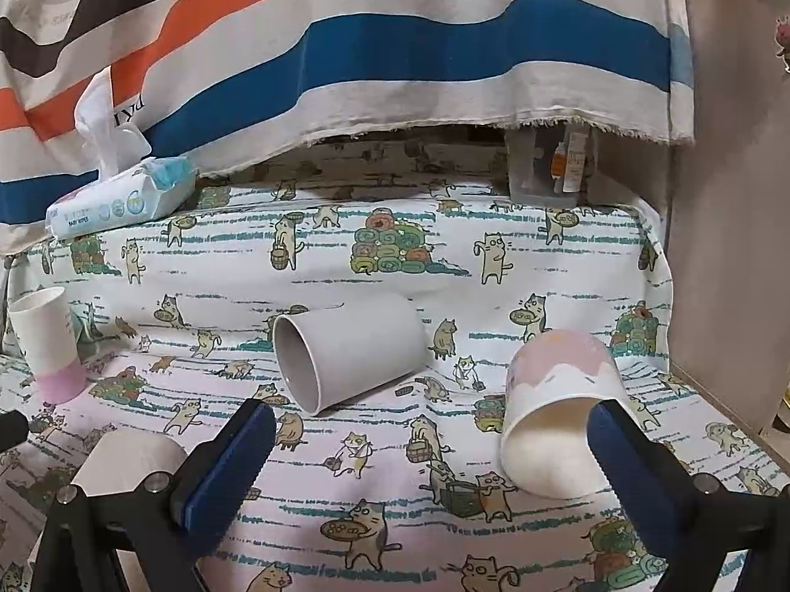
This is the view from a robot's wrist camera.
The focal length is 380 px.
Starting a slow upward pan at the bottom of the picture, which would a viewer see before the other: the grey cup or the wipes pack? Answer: the grey cup
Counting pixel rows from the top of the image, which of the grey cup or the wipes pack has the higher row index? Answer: the grey cup
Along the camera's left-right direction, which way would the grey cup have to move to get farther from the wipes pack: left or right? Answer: right
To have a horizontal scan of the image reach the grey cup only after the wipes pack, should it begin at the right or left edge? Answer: left
